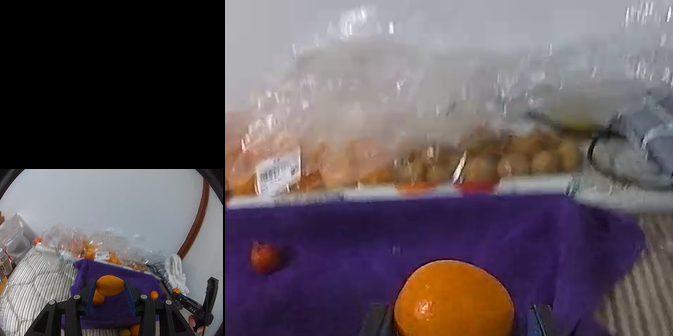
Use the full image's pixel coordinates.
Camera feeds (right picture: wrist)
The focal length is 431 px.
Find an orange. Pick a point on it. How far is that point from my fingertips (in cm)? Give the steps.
Where the fingertips would meet: pixel (463, 326), depth ~ 12.9 cm
Orange: pixel (453, 312), depth ~ 10.8 cm
Forward = object depth - fingertip depth = 10.8 - 12.9 = -2.1 cm
Right of the fingertips ~ -0.3 cm
Down from the fingertips ~ -1.0 cm
Total distance = sqrt(forward**2 + right**2 + down**2) = sqrt((-2.1)**2 + (-0.3)**2 + (-1.0)**2) = 2.3 cm
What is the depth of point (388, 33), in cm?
34.2
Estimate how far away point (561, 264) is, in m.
0.235
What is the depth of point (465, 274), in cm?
11.5
